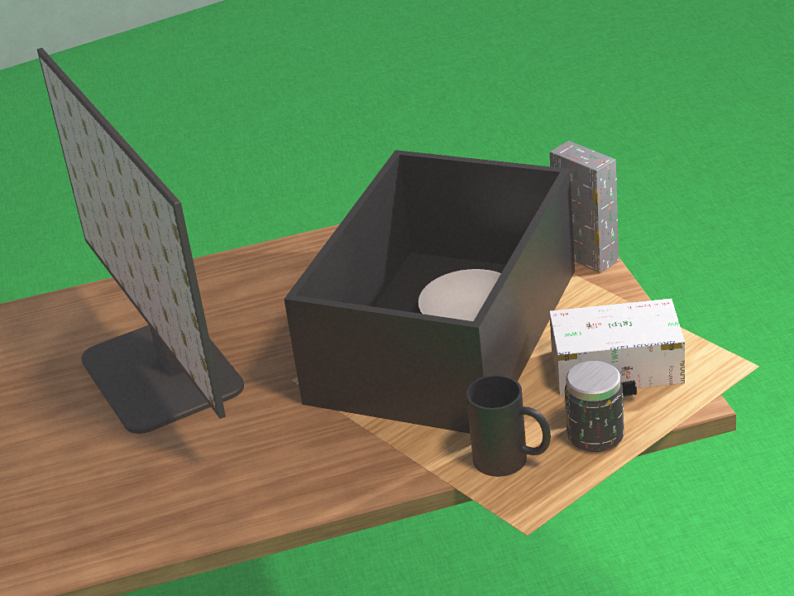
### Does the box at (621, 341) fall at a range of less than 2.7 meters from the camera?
yes

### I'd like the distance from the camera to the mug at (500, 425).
1.92 meters or so.

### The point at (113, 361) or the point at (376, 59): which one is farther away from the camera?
It's the point at (376, 59).

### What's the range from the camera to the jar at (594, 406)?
Somewhere near 1.94 meters.

